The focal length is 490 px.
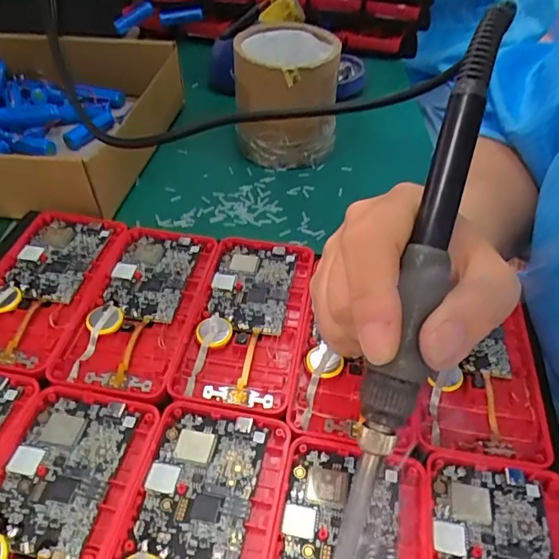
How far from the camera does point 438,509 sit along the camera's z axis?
212mm

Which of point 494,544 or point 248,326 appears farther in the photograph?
point 248,326

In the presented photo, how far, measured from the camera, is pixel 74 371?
0.255 metres

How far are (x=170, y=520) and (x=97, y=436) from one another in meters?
0.054

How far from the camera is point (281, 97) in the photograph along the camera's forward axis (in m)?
0.370

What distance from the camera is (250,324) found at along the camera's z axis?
0.917 feet

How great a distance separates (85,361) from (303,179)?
23.4 centimetres

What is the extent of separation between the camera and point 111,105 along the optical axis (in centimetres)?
48.1

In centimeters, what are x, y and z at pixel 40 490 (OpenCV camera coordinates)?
(-10.3, 9.1, 21.2)

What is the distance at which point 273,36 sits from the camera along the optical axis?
408 mm

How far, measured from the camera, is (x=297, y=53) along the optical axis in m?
0.421

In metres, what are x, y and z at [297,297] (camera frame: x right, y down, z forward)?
(0.011, 0.011, 0.295)

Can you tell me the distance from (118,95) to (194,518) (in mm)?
409

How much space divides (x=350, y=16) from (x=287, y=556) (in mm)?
564

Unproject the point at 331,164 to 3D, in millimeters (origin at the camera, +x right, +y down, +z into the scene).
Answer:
(44, -99, 423)

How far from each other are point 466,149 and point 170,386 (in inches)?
6.81

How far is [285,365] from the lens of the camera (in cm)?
26.6

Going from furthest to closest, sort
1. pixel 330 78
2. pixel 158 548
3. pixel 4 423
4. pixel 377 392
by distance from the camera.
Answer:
1. pixel 330 78
2. pixel 4 423
3. pixel 158 548
4. pixel 377 392

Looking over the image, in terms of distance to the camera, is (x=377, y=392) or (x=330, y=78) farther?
(x=330, y=78)

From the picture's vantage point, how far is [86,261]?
1.019ft

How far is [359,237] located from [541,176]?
206 millimetres

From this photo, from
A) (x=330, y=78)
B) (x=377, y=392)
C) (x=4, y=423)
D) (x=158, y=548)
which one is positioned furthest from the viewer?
(x=330, y=78)

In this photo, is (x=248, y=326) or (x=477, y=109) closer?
(x=477, y=109)
